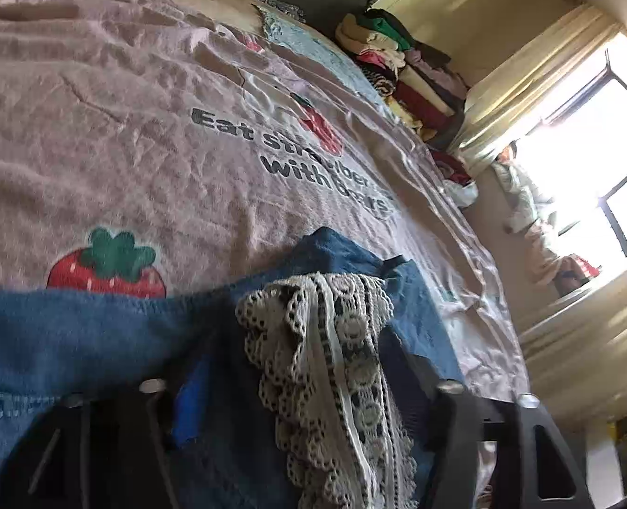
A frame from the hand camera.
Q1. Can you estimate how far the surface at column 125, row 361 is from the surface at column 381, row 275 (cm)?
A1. 16.5 cm.

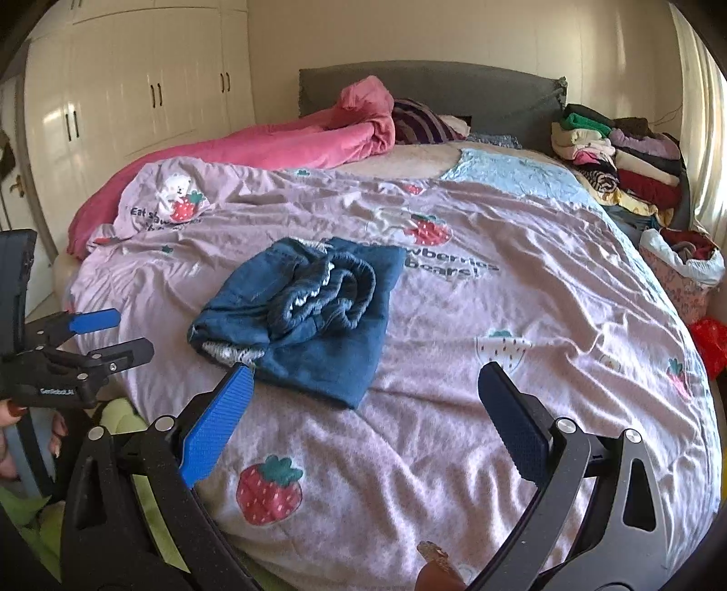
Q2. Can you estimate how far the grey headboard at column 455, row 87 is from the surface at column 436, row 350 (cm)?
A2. 207.9 cm.

